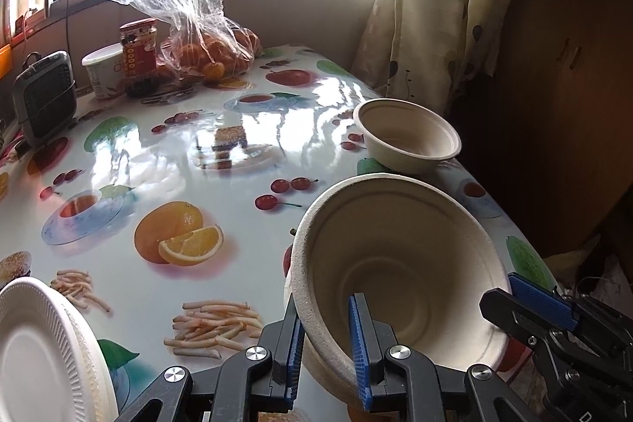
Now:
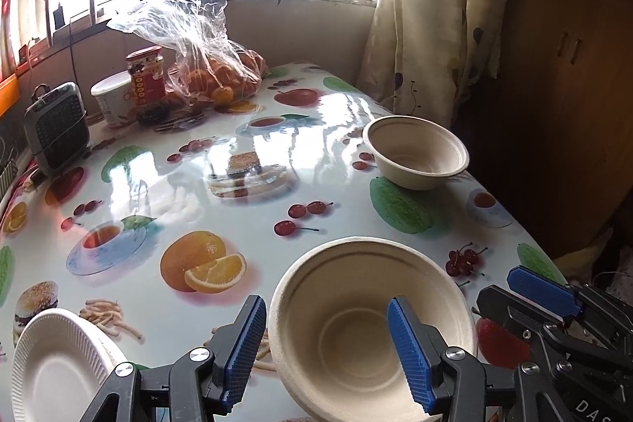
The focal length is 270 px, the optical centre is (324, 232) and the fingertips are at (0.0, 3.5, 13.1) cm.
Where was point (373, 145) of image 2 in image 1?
[363, 125]
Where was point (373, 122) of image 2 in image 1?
[365, 103]
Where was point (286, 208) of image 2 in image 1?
[269, 183]
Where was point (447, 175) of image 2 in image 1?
[437, 159]
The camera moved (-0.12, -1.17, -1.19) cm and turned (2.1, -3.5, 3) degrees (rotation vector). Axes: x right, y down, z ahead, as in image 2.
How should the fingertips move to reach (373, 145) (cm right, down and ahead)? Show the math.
Same point in image 1: (363, 125)
Lens distortion: too large to triangulate
Depth ≈ 30.7 cm
Right of the camera ≈ 5.8 cm
Down from the camera ≈ -10.4 cm
Offset = (right, down, depth) - fingertips = (5.8, -10.4, 30.7) - (0.0, 3.5, 13.1) = (5.8, -13.9, 17.6) cm
Between the fingers? no
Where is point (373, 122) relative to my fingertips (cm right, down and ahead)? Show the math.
Same point in image 1: (365, 103)
Lens distortion: too large to triangulate
Depth ≈ 31.4 cm
Right of the camera ≈ 6.1 cm
Down from the camera ≈ -13.7 cm
Offset = (right, down, depth) - fingertips = (6.1, -13.7, 31.4) - (0.0, 3.5, 13.1) = (6.1, -17.2, 18.3) cm
Between the fingers? no
